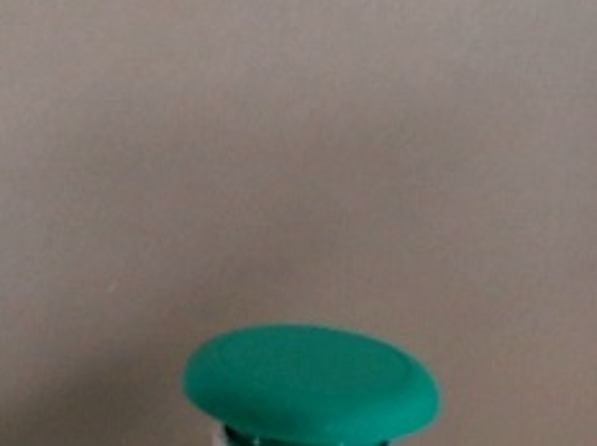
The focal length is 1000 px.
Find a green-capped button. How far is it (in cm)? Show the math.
Location: (308, 388)
Edge pixels: (188, 398), (439, 398)
Apparent span = 439 − 188 = 251 px
Actual span ≈ 3.6 cm
Distance = focal length × actual span ÷ apparent span = 1000 × 3.6 ÷ 251 = 14.3 cm
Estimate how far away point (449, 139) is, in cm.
33.0
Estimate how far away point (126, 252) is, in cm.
33.9
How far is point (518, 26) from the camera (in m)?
0.32
